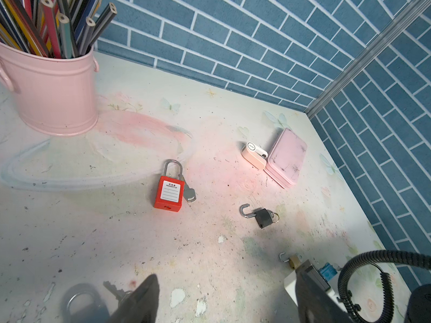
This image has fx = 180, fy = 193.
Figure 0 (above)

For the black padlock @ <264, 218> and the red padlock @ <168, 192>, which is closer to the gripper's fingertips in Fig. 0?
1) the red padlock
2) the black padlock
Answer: 1
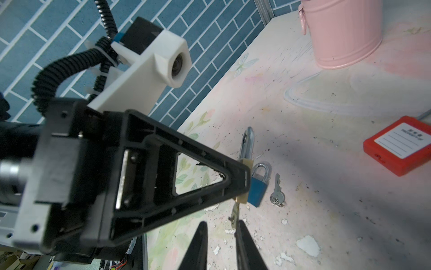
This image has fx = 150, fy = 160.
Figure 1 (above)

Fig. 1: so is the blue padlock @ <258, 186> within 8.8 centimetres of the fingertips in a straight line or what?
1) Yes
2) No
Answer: 2
